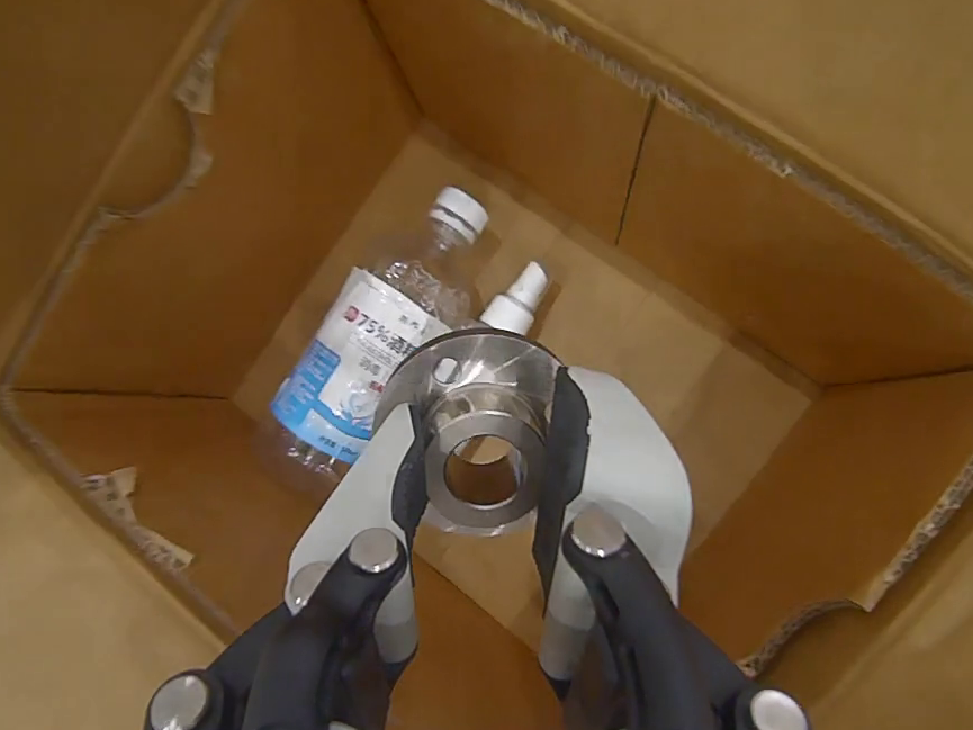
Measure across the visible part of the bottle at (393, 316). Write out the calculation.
True span ≈ 17.8 cm
Endpoints: (273, 463), (483, 207)
Apparent span = √((483 − 273)² + (463 − 207)²) = 331 px
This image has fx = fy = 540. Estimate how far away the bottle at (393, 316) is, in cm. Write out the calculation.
Distance from the camera = focal length × true span / apparent span = 540 × 17.8 / 331 = 29.0 cm
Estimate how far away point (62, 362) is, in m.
0.224
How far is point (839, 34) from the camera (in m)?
0.123
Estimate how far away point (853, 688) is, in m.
0.149
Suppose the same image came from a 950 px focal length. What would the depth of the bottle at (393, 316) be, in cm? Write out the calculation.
Distance from the camera = focal length × true span / apparent span = 950 × 17.8 / 331 = 51.1 cm
